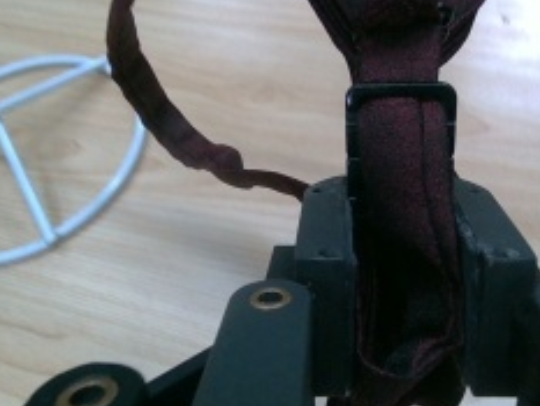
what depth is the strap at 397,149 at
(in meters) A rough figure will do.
0.08

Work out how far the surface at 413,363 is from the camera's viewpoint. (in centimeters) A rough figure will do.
8

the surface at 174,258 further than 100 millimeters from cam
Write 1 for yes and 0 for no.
1

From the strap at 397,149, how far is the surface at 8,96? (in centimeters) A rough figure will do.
30

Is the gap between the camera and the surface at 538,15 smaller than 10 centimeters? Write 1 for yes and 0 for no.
0

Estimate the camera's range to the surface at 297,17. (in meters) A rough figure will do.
0.31

